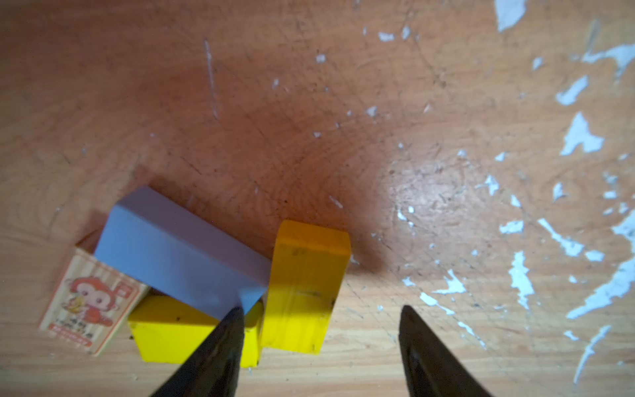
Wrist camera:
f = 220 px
Prompt: Always grabbing the rightmost remaining item in view, which of the yellow block at <312, 251> or the light blue block at <159, 244> gets picked second?
Response: the light blue block

Prompt: Counting the light blue block at <159, 244> and the yellow block at <312, 251>, how many lie further left in the image than the yellow block at <312, 251>: one or none?
Response: one

